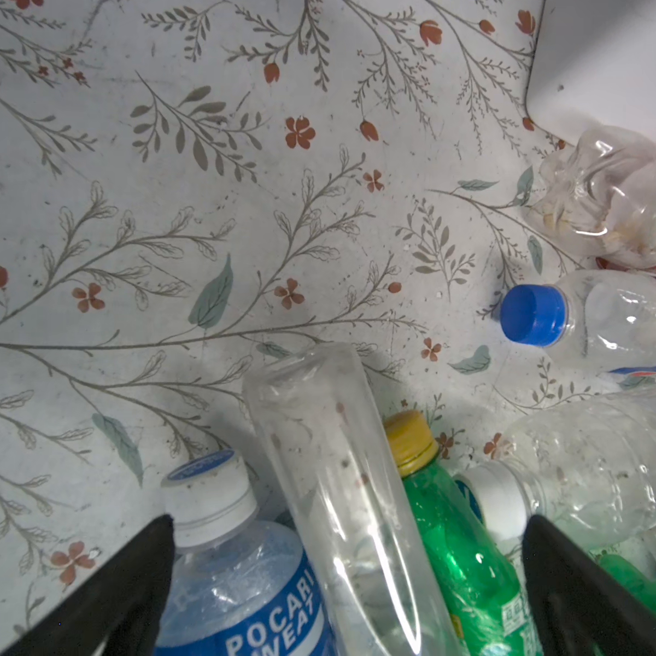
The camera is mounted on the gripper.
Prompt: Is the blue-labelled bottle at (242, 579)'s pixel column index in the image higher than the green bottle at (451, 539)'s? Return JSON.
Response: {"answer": "no"}

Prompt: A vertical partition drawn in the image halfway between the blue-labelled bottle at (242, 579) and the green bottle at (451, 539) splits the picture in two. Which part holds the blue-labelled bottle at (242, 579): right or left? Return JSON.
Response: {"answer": "left"}

